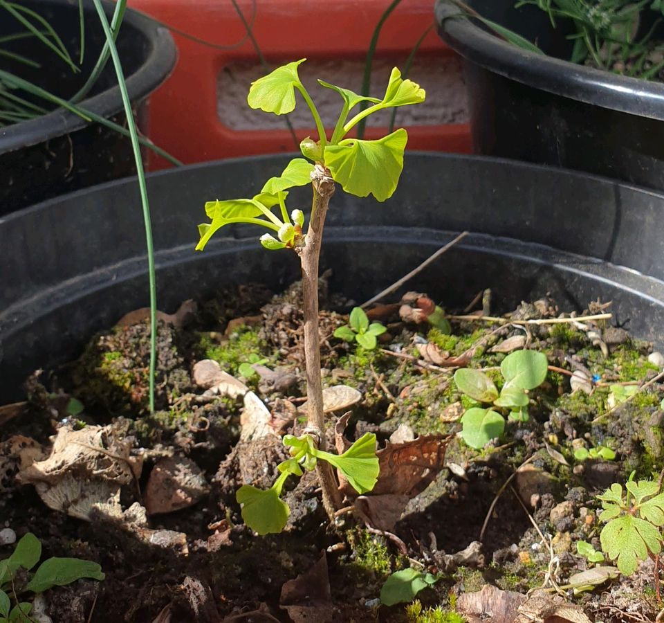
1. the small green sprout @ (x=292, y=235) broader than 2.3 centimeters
yep
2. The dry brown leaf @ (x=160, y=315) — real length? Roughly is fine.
approx. 3 centimeters
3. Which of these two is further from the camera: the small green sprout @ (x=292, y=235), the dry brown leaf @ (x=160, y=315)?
the dry brown leaf
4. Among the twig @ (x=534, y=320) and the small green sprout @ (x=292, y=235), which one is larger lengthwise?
the small green sprout
